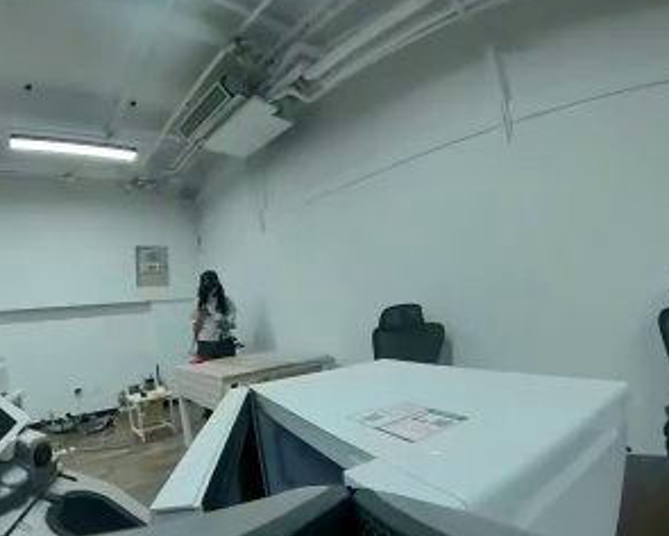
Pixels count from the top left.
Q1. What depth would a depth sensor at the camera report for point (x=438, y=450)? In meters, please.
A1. 0.20 m

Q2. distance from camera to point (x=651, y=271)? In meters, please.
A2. 1.31 m

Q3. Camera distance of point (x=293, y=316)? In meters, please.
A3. 3.26 m

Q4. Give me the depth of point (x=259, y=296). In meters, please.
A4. 3.72 m

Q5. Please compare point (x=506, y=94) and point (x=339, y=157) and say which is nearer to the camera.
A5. Point (x=506, y=94)

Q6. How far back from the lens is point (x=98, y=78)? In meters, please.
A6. 2.73 m

